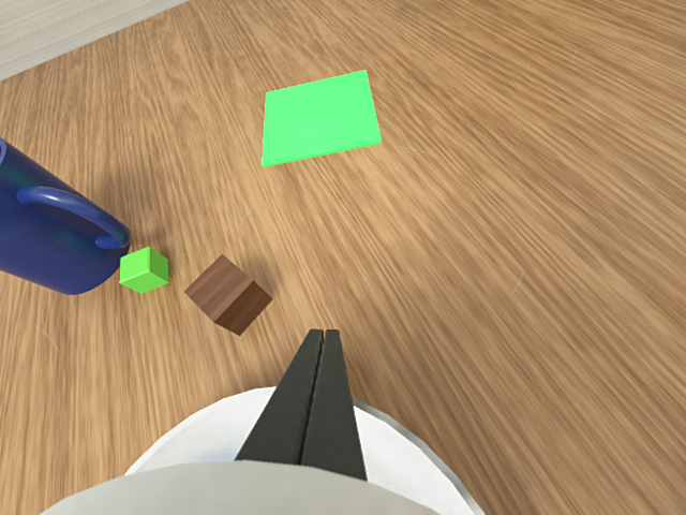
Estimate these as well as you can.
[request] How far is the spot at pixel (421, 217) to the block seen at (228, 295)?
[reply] Around 13.8 centimetres
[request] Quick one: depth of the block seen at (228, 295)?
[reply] Around 17.5 centimetres
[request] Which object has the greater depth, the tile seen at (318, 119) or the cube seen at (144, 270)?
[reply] The tile
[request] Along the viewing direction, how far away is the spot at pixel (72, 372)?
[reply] Around 20.4 centimetres
